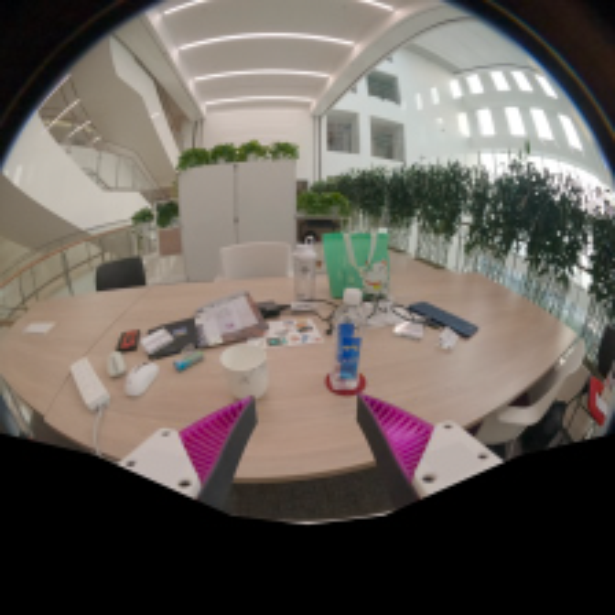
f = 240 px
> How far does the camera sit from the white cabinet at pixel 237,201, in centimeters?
Looks like 273.8 centimeters.
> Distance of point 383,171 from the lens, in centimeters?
I'd estimate 356.9 centimeters.
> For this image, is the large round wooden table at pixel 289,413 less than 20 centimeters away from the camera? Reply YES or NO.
NO
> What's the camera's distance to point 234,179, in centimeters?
Roughly 262.7 centimeters.
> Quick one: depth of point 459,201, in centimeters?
That's 231.6 centimeters.
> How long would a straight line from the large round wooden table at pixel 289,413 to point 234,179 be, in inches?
Straight line: 117.5 inches.
